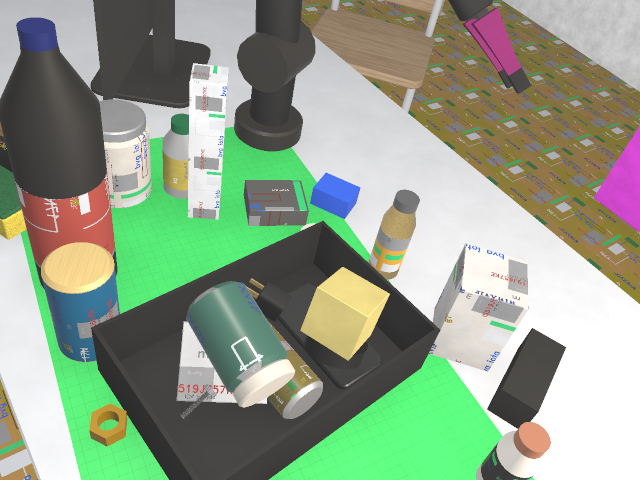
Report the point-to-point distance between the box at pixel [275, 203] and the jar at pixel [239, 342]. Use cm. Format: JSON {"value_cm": 31.3}
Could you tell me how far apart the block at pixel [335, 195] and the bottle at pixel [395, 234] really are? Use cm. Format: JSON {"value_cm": 14.7}
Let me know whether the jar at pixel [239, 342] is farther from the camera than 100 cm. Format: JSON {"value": false}
